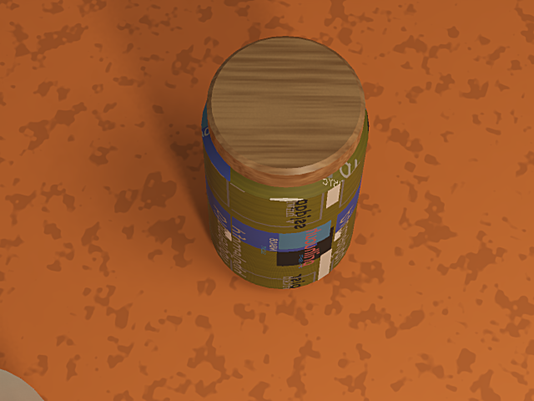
<question>Checking: how far is the spot at pixel (281,169) from the jar at (284,159)? Measure in cm.</question>
<answer>0.4</answer>
<question>Checking: how far is the spot at pixel (223,394) from the spot at pixel (350,138)? Measure in cm.</question>
<answer>15.1</answer>
<question>Checking: how far is the spot at pixel (239,285) from the spot at pixel (229,83)? Measure in cm.</question>
<answer>13.0</answer>
<question>Checking: how far is the spot at pixel (289,221) from the spot at pixel (440,82)? Measure in cm.</question>
<answer>16.4</answer>
<question>From where the camera stands, is the spot at pixel (239,285) or the jar at (284,159) closer?</question>
<answer>jar at (284,159)</answer>
<question>Let me know whether the spot at pixel (350,138) is farther from the camera than 25 cm.</question>
<answer>Yes.</answer>
<question>Could you estimate how far the spot at pixel (229,83) is from the camera? Measure in cm.</question>
<answer>53.6</answer>
<question>camera to the spot at pixel (440,82) distance pls
Measure in cm.</question>
<answer>68.0</answer>
